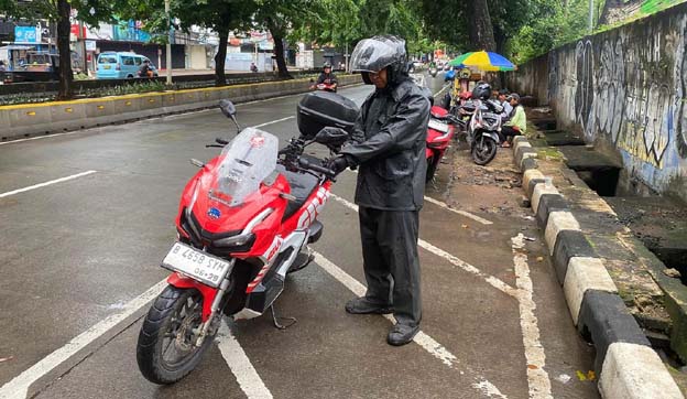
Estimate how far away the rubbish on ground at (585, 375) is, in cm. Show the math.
Opposite edges: (576, 375), (595, 375)
Real size ≈ 11.5 cm
Size in the image = 595 − 576 = 19 px
Focal length ≈ 600 px
Depth = focal length × real size / size in the image = 600 × 11.5 / 19 = 363.2 cm
